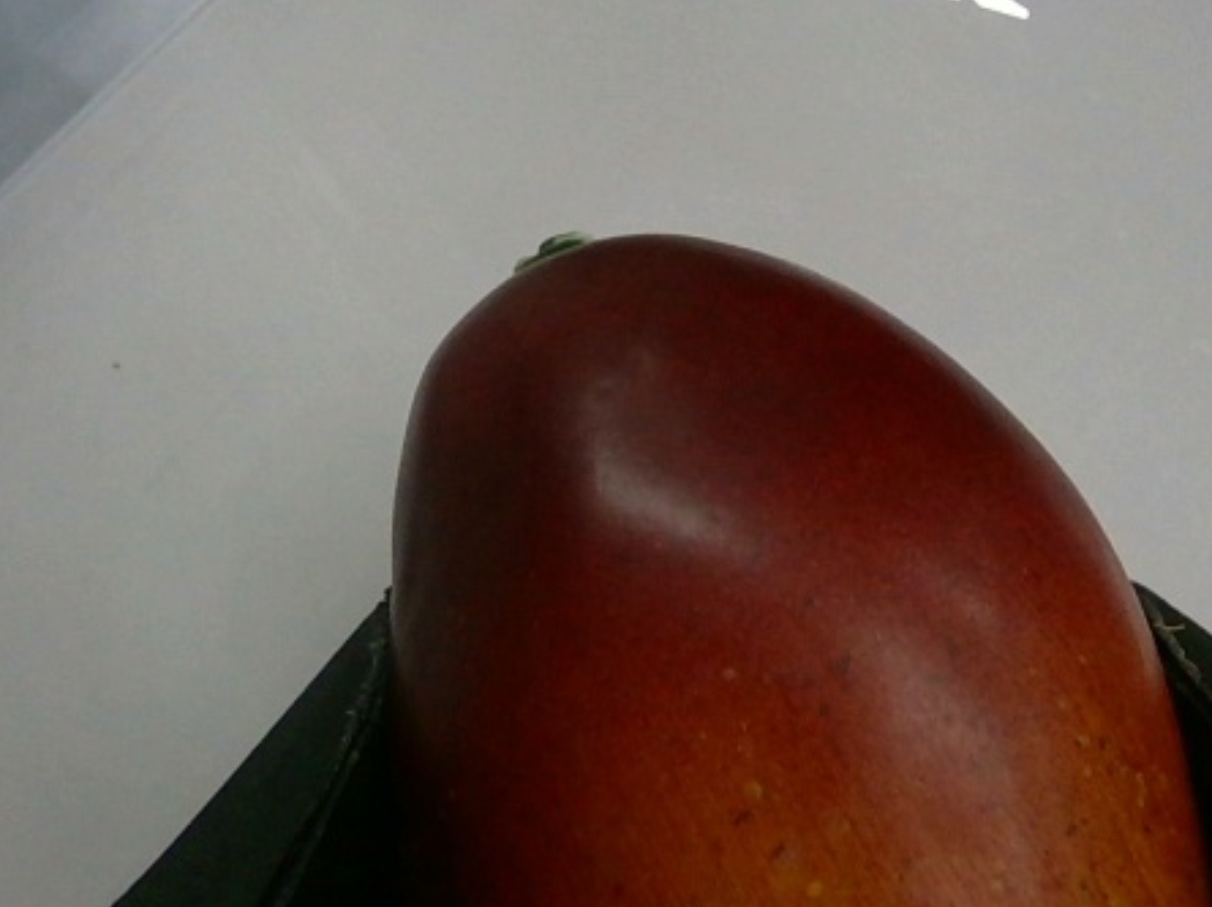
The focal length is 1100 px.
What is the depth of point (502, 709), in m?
0.071
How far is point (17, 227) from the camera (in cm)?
22.2
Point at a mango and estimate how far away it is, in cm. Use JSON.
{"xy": [780, 646], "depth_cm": 6.8}
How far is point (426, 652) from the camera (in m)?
0.078
